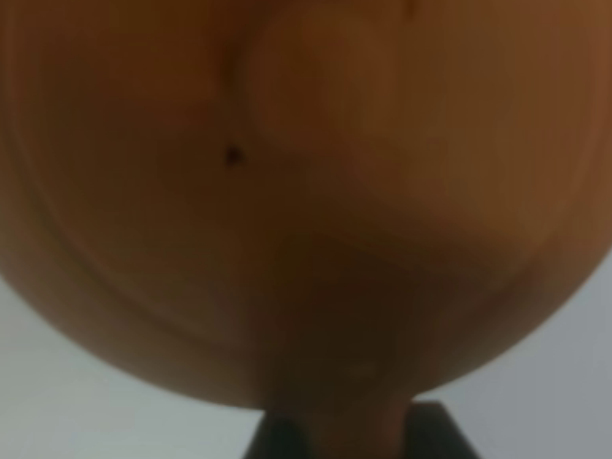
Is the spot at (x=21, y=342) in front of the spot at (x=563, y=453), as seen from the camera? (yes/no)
Yes
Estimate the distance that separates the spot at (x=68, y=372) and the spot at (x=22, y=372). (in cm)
Roughly 1.9 cm in a straight line.
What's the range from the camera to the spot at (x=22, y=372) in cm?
I'd say 26.0 cm.
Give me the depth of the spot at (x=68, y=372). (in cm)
Its depth is about 27.6 cm.
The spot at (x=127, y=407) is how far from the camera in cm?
Approximately 31.6 cm.
